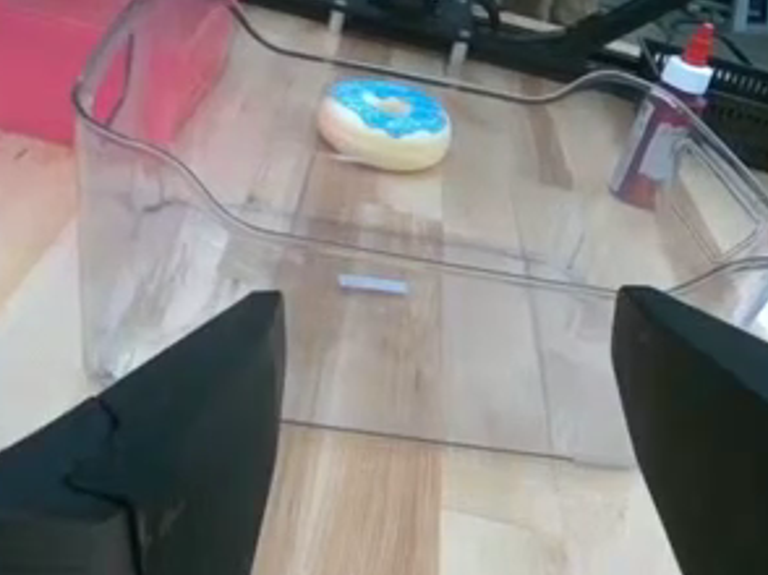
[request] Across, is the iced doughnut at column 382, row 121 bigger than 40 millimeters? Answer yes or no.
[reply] Yes.
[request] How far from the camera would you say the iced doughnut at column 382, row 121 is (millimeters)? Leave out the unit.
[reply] 506
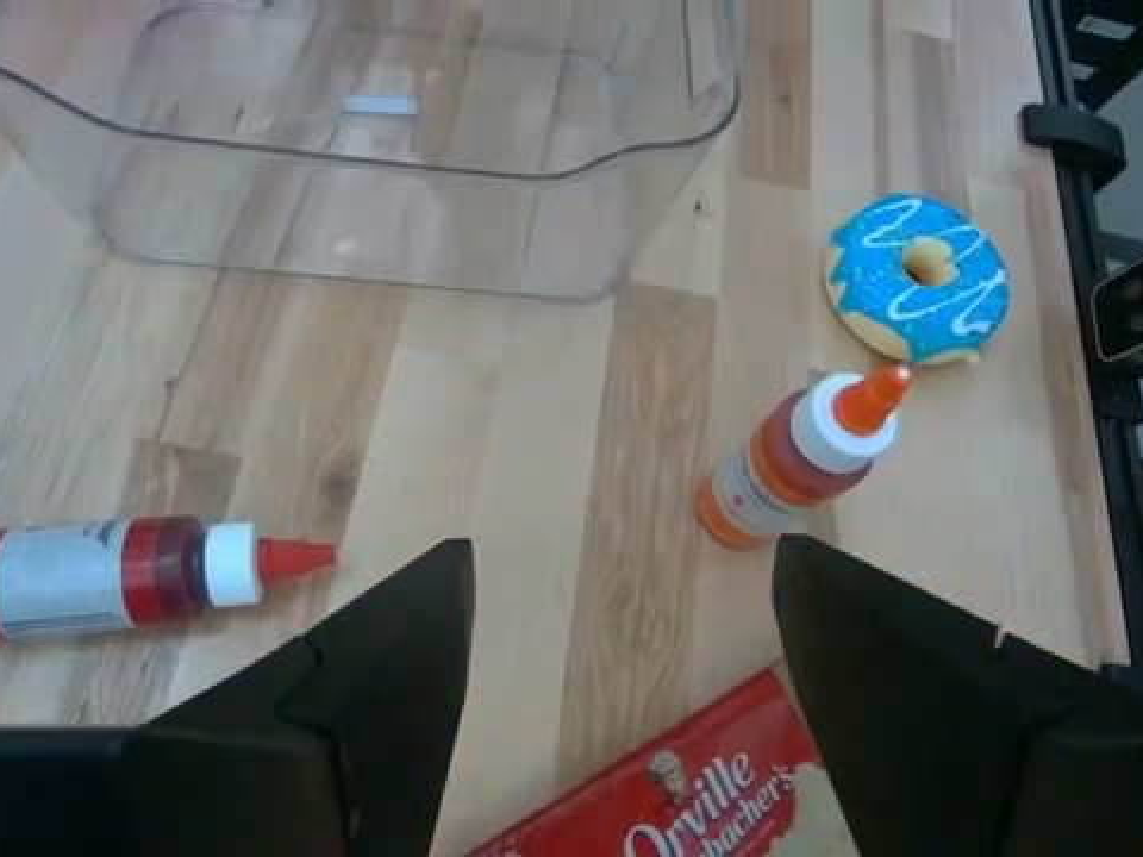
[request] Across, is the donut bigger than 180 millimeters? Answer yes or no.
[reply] No.
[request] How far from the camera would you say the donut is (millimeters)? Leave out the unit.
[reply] 357
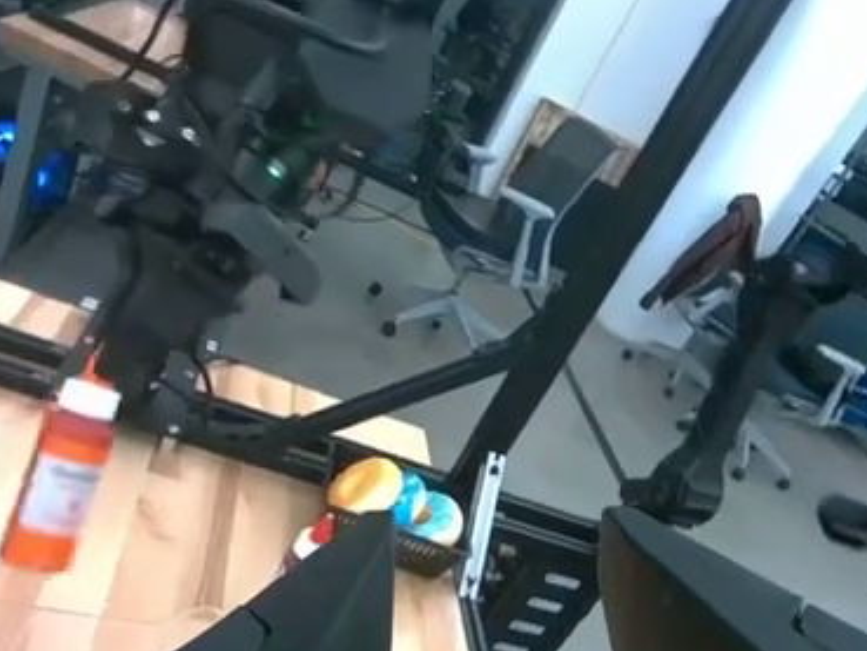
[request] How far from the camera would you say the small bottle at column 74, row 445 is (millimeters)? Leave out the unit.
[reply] 373
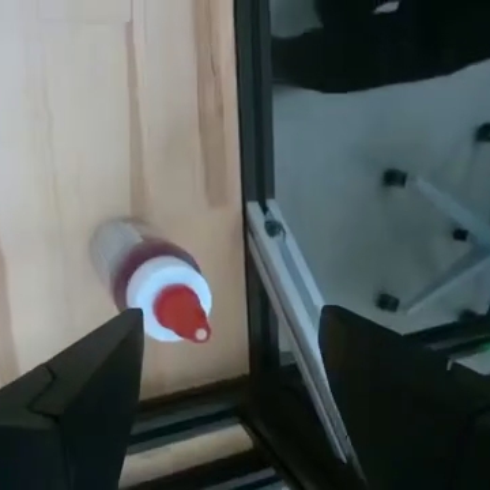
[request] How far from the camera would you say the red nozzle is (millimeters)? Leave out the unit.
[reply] 145
